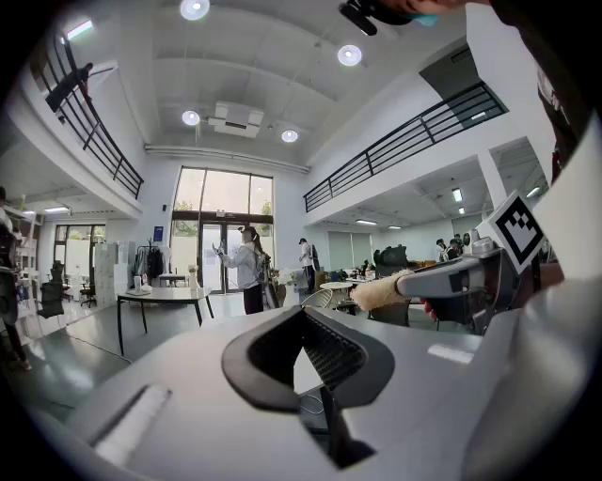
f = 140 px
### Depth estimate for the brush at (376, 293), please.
About 0.16 meters

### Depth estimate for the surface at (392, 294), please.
About 0.16 meters

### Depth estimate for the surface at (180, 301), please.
About 1.15 meters

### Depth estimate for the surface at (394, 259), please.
About 1.16 meters

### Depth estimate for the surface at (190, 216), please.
About 3.88 meters

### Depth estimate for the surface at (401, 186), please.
About 2.53 meters

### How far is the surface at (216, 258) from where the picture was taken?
About 4.16 meters

